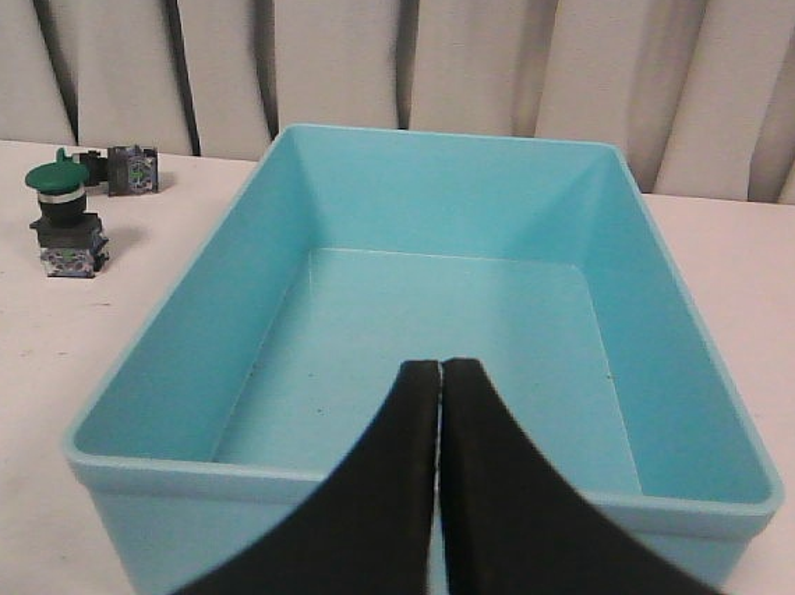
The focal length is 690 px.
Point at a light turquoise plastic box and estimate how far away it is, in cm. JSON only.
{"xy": [373, 250], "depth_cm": 52.8}
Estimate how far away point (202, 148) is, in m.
0.68
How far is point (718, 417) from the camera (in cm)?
27.0
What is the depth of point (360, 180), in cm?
50.2
